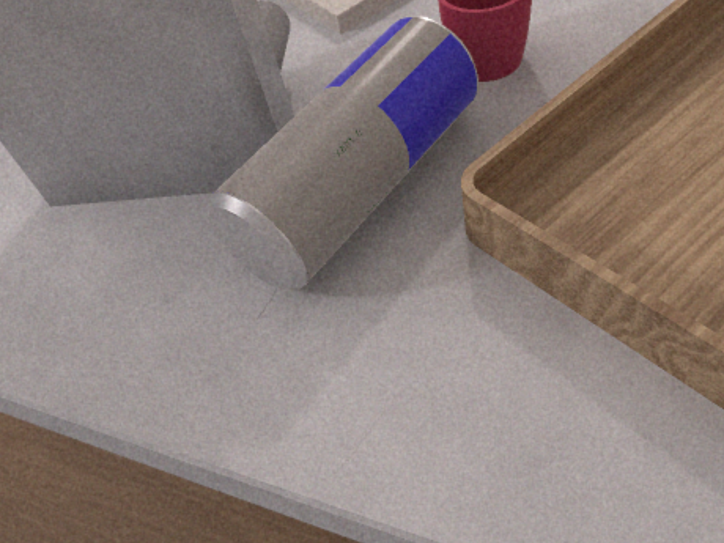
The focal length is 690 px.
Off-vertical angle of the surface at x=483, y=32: 3°
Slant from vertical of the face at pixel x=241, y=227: 1°
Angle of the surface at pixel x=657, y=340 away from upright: 0°
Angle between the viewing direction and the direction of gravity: 39°
